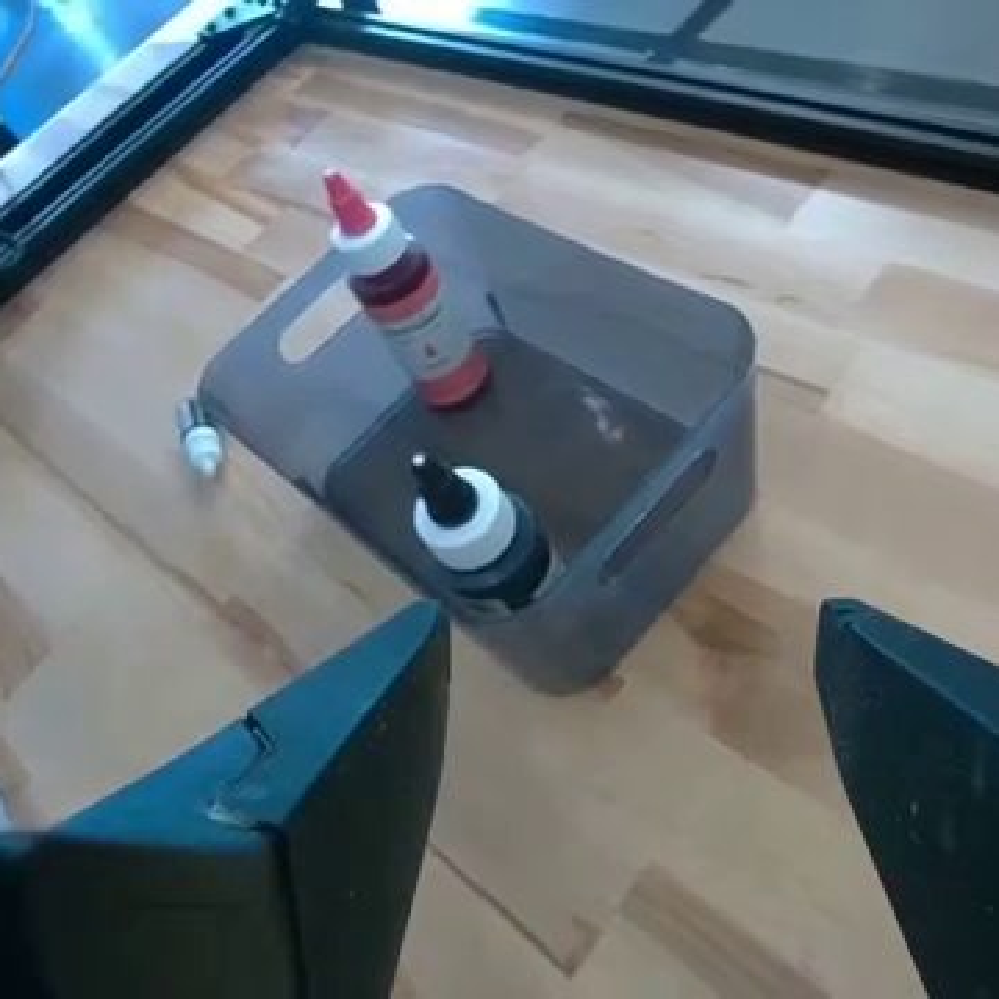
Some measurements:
1. How much more forward travel do the fingers need to be level with the red-capped bottle at pixel 412,306?
About 279 mm, forward only.
2. Robot, how far are your fingertips from the white-capped dark bottle at pixel 475,542?
About 155 mm from the white-capped dark bottle at pixel 475,542.
3. What's the sideways correction so the jaws line up with the red-capped bottle at pixel 412,306?
76 mm to the left or so.
4. How far forward, along the gripper's axis, is the grey translucent tub at pixel 628,417 from the tips of the jaws?
Looks like 282 mm.
5. If the jaws kept going straight ahead, would they pass within 40 mm of the grey translucent tub at pixel 628,417?
No.
